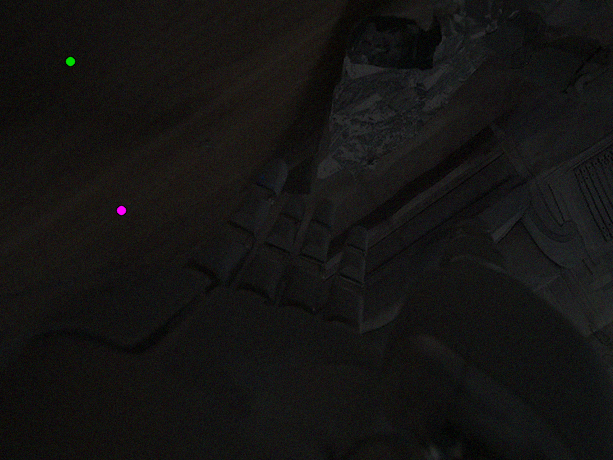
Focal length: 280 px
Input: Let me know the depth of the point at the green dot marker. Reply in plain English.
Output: The point at the green dot marker sits about 0.113 metres away.
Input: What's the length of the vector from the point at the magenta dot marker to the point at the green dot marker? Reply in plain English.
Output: They're about 0.176 metres apart.
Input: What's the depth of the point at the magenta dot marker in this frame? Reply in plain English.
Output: Somewhere near 0.265 metres.
